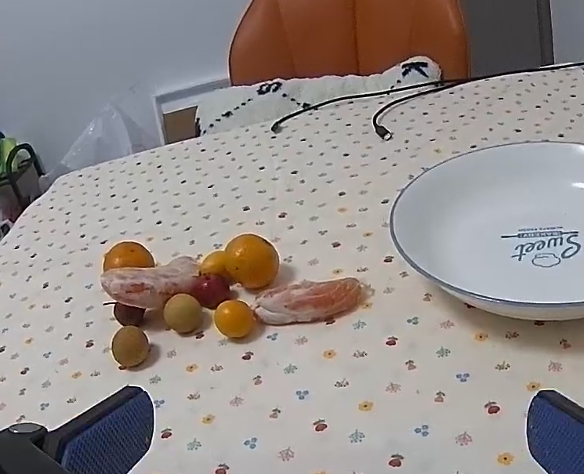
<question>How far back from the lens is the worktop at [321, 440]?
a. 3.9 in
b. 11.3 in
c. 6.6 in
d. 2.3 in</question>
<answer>b</answer>
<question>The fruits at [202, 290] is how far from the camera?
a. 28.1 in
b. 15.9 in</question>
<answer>b</answer>
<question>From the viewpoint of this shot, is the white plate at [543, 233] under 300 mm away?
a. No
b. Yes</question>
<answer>a</answer>
